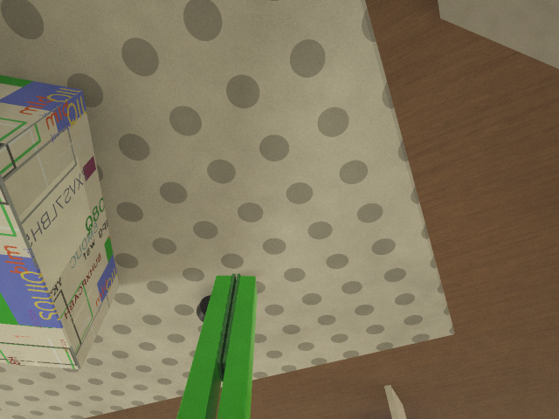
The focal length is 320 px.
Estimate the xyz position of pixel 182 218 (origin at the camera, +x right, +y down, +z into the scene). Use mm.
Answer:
(-58, 6, 195)

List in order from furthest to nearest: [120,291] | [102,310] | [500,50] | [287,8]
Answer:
[500,50] → [120,291] → [102,310] → [287,8]

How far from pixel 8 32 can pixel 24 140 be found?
0.184ft

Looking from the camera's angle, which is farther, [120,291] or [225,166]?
[120,291]

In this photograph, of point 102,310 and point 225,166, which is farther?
point 102,310

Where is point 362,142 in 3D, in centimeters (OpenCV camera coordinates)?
(4.2, -3.4, 16.4)

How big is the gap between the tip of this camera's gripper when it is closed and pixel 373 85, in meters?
0.107

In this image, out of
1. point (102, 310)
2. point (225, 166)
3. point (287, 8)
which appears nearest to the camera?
point (287, 8)

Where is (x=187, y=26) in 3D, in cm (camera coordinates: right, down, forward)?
(-3.7, -7.4, 13.0)

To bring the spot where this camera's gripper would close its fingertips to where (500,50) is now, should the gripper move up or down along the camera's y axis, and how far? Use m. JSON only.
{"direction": "up", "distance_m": 0.473}

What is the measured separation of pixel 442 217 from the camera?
4.174ft

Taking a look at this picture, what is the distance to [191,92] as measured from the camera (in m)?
0.147

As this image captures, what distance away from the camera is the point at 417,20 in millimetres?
842

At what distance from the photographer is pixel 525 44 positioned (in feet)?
1.779

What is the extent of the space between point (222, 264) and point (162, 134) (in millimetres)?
98

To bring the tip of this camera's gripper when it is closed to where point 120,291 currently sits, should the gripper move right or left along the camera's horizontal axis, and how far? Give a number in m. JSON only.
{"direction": "left", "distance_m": 0.100}

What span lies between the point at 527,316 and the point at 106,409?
2.051 meters

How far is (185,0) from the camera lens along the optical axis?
125 mm

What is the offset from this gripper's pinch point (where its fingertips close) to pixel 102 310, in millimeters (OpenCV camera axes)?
(-97, 33, 69)

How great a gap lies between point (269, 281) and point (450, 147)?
1.055 metres

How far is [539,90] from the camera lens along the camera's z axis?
37.74 inches

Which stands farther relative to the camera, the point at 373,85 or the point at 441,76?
the point at 441,76

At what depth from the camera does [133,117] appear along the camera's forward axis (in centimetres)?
15.4

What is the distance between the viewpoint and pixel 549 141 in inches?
41.95

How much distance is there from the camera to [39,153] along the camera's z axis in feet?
0.400

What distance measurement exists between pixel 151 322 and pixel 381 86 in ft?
0.801

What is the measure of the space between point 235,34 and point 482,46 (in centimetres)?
101.7
